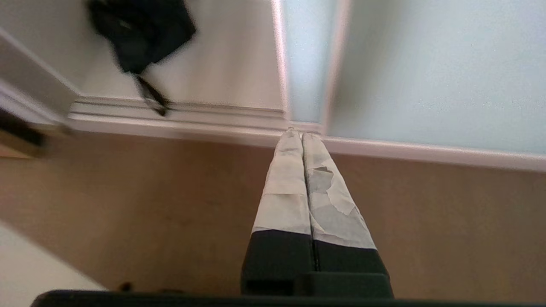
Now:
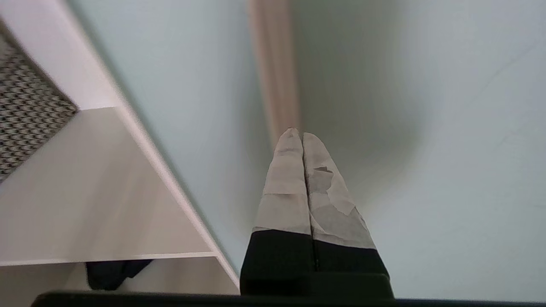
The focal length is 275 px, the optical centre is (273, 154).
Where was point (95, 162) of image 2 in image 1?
out of view
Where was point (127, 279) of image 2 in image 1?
[152, 65]
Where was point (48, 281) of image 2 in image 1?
[80, 57]
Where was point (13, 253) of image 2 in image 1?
out of view
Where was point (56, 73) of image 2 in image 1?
out of view
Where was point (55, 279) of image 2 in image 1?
[85, 58]
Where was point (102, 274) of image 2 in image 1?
[129, 54]
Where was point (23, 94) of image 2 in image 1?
out of view
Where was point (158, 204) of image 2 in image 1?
out of view
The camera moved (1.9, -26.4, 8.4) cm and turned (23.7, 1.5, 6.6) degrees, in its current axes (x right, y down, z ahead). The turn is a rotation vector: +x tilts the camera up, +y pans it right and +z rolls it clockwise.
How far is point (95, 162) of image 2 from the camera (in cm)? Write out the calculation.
Match in image 1: out of view, so can't triangulate
Estimated depth ≈ 67.6 cm
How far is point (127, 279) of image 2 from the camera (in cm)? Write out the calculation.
Match in image 1: (152, 65)
Lens distortion: small
Without the rotation = (152, 65) rotated by (-23.7, -1.5, -6.6) degrees = (145, 196)
Shift in y = 196 - 279 = -83 px
Pixels from centre = 196 - 154 = 42 px
Depth = (focal length × move down - pixels from centre × move ahead) / shift = (275 × (-26.4) - 42 × 8.4) / (-83) = (-7260 - 352.8) / (-83) = -7612.8 / (-83) = 91.7 cm
